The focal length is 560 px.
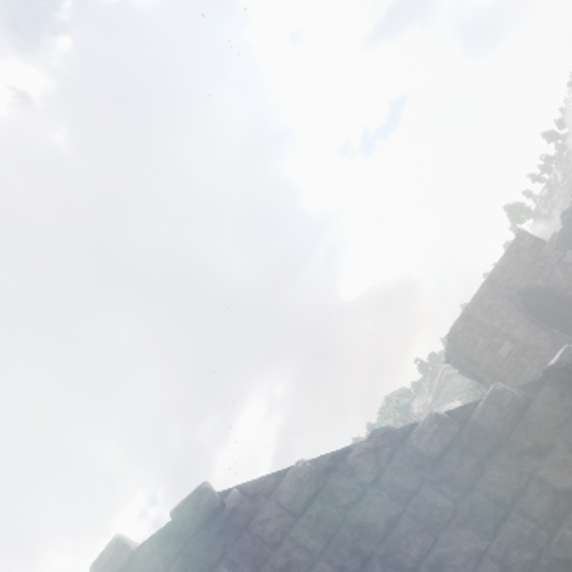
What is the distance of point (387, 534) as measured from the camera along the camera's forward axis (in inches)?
287

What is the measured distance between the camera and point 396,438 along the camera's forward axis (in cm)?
792

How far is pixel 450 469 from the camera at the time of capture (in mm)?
7650

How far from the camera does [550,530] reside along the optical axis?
719 cm

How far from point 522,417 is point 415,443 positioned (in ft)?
4.54

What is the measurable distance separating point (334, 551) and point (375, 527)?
598 millimetres

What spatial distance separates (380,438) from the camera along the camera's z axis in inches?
313

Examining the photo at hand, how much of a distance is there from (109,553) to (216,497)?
170 cm

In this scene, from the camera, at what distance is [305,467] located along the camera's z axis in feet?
25.4

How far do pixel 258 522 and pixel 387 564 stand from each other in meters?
1.66

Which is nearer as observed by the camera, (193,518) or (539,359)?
(193,518)

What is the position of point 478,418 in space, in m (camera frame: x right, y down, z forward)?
(2.41, 1.78, 7.88)

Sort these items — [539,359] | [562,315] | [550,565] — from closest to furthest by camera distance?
[550,565] → [539,359] → [562,315]

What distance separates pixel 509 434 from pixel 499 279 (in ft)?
68.5

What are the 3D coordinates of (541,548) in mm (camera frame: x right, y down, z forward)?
(2876, 3097, 7103)

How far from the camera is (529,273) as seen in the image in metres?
27.4

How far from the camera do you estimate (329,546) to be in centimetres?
726

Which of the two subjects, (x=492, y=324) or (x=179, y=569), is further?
(x=492, y=324)

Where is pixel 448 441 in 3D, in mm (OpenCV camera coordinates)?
(2026, 2072, 7783)

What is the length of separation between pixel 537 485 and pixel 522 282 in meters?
21.2

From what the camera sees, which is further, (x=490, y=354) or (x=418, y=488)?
(x=490, y=354)

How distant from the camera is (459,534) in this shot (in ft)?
23.7

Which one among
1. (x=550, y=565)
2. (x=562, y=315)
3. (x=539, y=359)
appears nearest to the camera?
(x=550, y=565)
